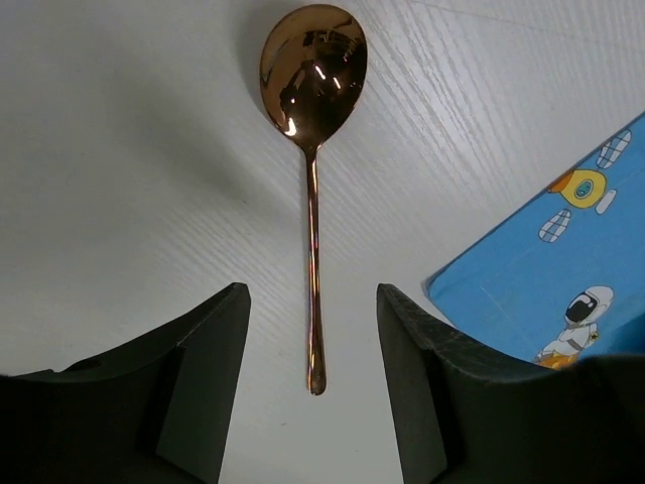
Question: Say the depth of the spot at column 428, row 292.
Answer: 228 mm

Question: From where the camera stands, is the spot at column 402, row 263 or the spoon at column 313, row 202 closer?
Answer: the spoon at column 313, row 202

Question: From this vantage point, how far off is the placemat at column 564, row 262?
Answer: 239 mm

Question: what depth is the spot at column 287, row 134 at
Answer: 158 mm

